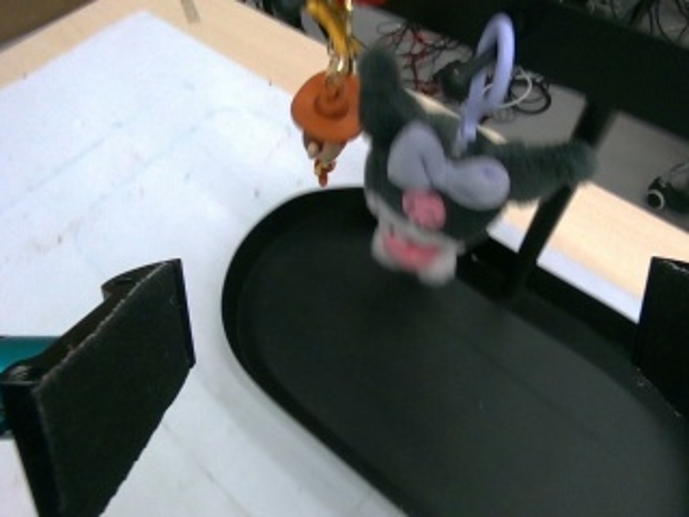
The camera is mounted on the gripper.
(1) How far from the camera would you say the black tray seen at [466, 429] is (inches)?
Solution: Around 10.1in
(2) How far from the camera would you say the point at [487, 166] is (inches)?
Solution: Around 6.7in
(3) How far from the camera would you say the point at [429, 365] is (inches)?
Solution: Around 10.9in
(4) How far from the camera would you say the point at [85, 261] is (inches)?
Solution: Around 13.1in
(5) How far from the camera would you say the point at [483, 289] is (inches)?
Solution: Around 11.7in
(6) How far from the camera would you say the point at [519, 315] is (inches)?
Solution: Around 11.3in
